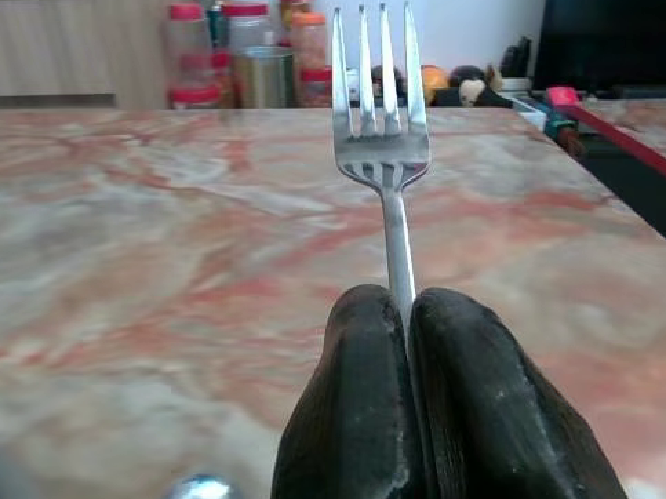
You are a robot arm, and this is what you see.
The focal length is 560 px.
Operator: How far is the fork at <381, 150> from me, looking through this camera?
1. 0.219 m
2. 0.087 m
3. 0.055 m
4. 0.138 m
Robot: 4
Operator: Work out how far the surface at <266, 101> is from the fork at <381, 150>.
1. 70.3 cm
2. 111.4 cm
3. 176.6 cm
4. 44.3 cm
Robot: 2
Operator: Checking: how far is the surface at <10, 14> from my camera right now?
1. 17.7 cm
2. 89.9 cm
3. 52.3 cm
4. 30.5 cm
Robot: 2
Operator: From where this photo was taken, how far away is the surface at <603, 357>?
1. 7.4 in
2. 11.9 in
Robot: 2
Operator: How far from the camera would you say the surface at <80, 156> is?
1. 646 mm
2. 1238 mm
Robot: 1
